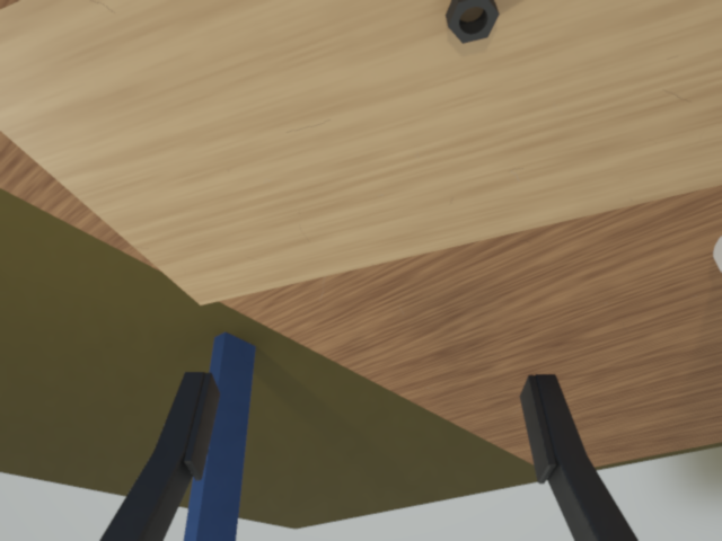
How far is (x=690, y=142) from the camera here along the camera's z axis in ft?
0.993

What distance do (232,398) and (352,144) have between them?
2056 mm

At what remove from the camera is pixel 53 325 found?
2229mm

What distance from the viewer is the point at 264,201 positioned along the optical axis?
33.3 cm

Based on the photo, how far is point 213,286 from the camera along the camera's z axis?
407 mm

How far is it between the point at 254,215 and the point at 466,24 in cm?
17.3

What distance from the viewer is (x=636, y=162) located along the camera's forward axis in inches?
12.37

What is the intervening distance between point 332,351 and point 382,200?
20.7 centimetres

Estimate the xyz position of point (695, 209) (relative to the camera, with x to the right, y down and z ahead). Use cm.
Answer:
(21.9, -4.0, 34.9)

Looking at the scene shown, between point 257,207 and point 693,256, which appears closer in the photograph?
point 257,207

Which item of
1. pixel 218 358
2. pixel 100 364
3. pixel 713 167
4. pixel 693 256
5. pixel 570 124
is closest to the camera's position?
pixel 570 124

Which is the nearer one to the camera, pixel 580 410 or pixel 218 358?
pixel 580 410

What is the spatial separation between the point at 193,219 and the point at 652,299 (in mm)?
365

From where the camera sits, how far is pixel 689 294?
1.424 feet

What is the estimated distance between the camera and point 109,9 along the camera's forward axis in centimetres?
23.3

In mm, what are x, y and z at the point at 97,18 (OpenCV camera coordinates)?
(-117, -112, 236)

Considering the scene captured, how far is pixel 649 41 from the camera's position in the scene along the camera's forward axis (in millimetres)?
251
